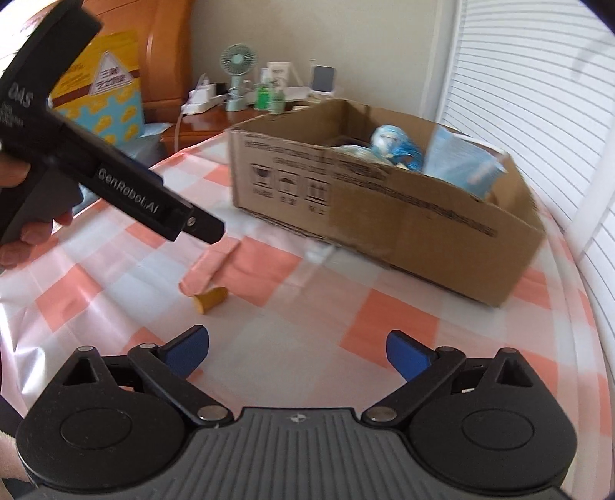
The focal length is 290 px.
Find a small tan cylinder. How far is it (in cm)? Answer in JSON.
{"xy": [210, 299], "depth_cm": 17.8}
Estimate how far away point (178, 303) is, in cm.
18.1
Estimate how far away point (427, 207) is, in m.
0.17
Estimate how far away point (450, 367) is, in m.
0.07
